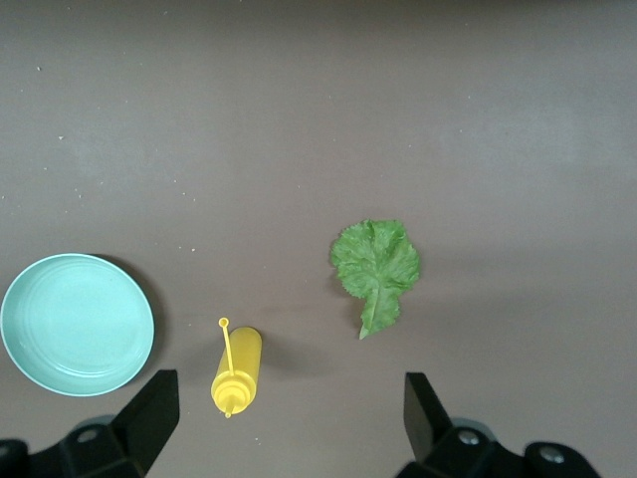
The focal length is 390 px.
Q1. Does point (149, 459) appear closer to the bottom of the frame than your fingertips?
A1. yes

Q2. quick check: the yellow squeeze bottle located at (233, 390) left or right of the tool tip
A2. left

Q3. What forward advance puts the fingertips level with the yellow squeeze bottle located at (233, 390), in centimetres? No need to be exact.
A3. 22 centimetres

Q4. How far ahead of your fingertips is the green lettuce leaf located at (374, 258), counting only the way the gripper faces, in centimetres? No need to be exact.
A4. 37 centimetres

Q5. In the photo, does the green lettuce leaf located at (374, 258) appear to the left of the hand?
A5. no

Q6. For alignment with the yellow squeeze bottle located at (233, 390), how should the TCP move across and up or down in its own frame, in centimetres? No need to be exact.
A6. 8 centimetres to the left, then 12 centimetres down

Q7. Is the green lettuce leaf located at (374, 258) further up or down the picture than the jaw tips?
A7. up

